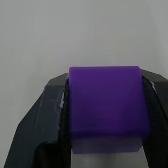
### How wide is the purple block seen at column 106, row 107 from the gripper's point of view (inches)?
1.1 inches

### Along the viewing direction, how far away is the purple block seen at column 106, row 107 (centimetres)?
7.3 centimetres

